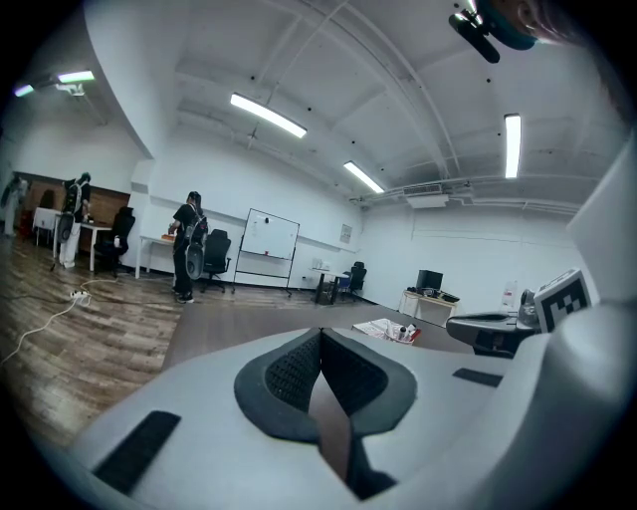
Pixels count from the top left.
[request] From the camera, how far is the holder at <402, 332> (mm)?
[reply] 347 mm
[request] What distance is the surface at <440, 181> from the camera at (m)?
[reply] 2.340 m
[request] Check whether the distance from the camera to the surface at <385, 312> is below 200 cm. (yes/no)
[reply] yes
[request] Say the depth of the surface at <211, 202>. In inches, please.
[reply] 98.3 in
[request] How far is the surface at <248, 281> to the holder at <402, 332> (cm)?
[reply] 331.6 cm
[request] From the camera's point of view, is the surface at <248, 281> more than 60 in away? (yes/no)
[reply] yes
